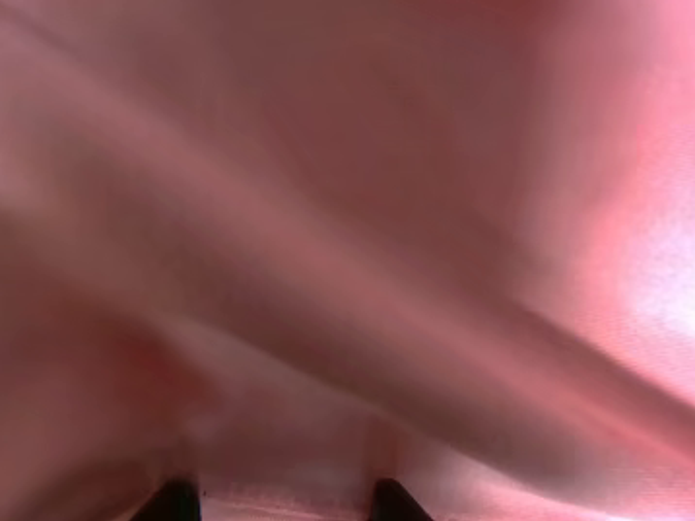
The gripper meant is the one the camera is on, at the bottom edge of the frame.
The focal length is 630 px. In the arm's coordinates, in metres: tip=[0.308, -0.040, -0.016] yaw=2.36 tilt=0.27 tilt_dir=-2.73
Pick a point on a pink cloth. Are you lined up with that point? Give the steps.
Pink cloth: pixel (292, 218)
Going straight down, the gripper lands at: (262, 508)
Gap right in the picture ≈ 0.004 m
Gap up in the picture ≈ 0.045 m
Picture right, in the arm's axes = (cos(yaw), sin(yaw)) = (cos(2.36), sin(2.36)) = (-0.710, 0.704)
Picture up, in the arm's axes = (-sin(yaw), cos(yaw)) = (-0.704, -0.710)
Move = gap right × picture right + gap up × picture up = 0.004 × (-0.710, 0.704) + 0.045 × (-0.704, -0.710) = (-0.035, -0.029) m
Target = tip + move = (0.308, -0.040) + (-0.035, -0.029) = (0.273, -0.069) m
Length of the move = √((-0.035)² + (-0.029)²) = 0.045 m
Lined up (within 0.02 m)? 0.045 ≥ 0.02, so no
